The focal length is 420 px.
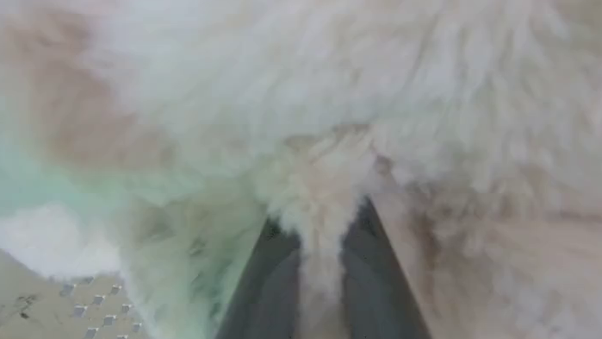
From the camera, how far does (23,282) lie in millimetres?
199

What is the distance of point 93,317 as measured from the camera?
8.83 inches

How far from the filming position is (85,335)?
0.216 meters

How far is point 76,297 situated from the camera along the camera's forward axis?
22.1 centimetres
